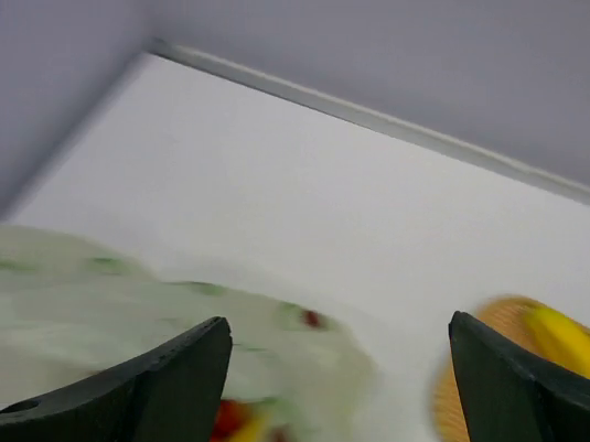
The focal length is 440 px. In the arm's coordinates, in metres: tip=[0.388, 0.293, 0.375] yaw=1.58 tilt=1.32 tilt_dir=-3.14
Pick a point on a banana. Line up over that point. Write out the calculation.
Banana: pixel (574, 342)
Spot straight below the gripper: (351, 427)
Gap right in the picture ≈ 0.219 m
Gap up in the picture ≈ 0.068 m
Picture right, in the arm's axes = (cos(yaw), sin(yaw)) = (cos(1.58), sin(1.58)) = (-0.009, 1.000)
Picture up, in the arm's axes = (-sin(yaw), cos(yaw)) = (-1.000, -0.009)
Move = gap right × picture right + gap up × picture up = 0.219 × (-0.009, 1.000) + 0.068 × (-1.000, -0.009) = (-0.070, 0.218) m
Target = tip + move = (0.388, 0.293) + (-0.070, 0.218) = (0.318, 0.511) m
Length of the move = √((-0.070)² + 0.218²) = 0.229 m
Lined up already (within 0.02 m)? 0.229 ≥ 0.02, so no
